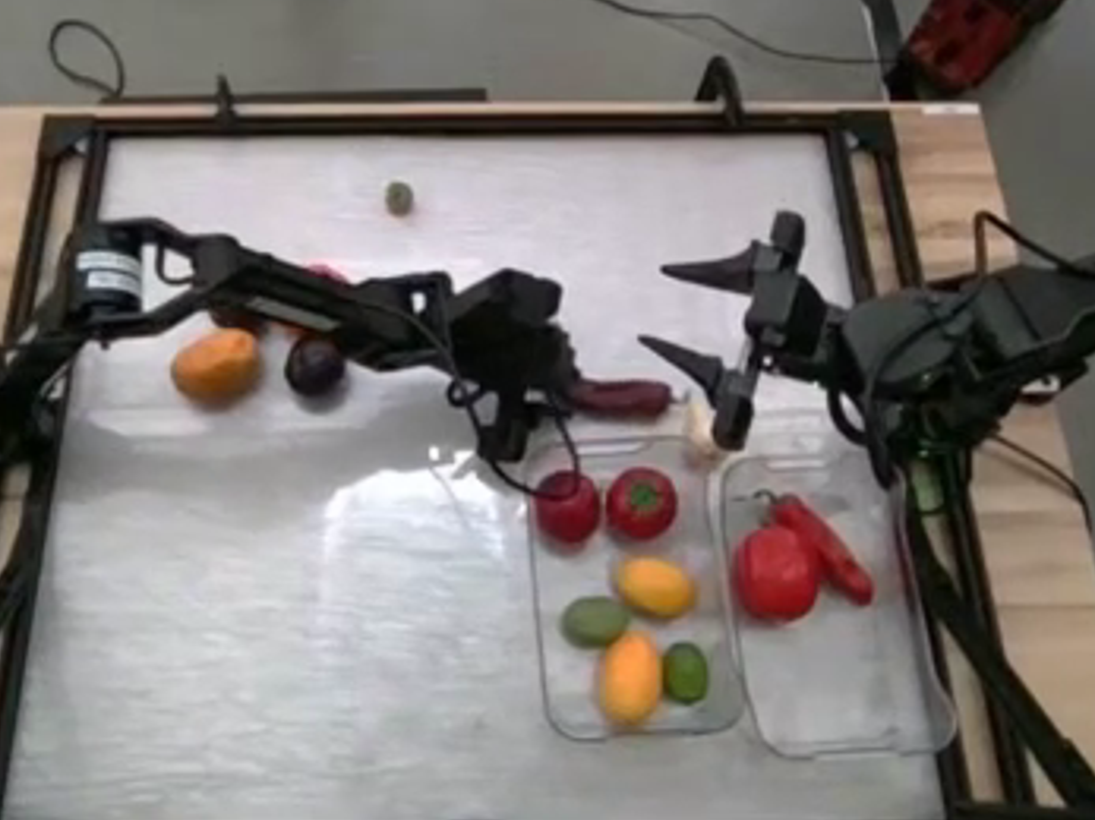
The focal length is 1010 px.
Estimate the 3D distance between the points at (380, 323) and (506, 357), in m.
0.15
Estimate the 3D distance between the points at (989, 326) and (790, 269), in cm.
14.3
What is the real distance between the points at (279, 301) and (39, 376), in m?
0.24
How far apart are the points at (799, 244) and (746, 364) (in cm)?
9.8
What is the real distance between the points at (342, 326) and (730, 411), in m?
0.32
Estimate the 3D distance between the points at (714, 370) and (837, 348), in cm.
8.6
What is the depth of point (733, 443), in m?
0.72
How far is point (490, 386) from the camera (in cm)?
97.0
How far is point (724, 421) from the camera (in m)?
0.72
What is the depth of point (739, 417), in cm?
71.7
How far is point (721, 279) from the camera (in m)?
0.79
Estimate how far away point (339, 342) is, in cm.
86.6
